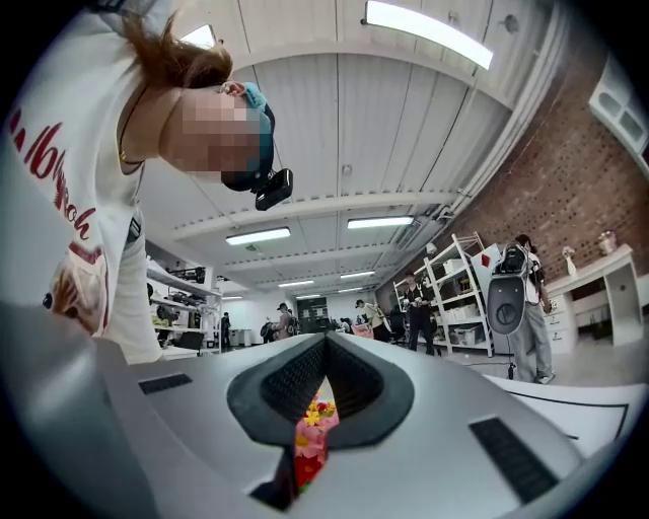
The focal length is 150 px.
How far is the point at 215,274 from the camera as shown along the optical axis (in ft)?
12.66

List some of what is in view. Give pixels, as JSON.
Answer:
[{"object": "flowers", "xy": [311, 435]}]

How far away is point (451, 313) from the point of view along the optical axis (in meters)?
2.26

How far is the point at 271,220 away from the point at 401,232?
3120 mm

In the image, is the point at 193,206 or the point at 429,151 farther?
the point at 193,206

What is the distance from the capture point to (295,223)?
3.00m

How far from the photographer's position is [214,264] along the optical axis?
13.050 feet

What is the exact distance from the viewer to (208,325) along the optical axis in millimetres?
2991

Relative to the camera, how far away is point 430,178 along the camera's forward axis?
7.155 ft

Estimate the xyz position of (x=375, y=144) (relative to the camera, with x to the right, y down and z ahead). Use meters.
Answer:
(0.634, -1.454, 1.647)

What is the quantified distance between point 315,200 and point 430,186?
6.942 feet

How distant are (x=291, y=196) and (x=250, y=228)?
48.21 inches

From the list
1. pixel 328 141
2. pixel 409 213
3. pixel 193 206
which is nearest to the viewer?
pixel 328 141

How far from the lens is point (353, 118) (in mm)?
1333

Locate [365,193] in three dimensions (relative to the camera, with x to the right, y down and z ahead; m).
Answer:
(0.670, -1.102, 2.451)

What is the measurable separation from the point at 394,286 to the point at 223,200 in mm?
5086

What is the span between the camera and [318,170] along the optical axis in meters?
1.96

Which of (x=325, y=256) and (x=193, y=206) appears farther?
(x=325, y=256)
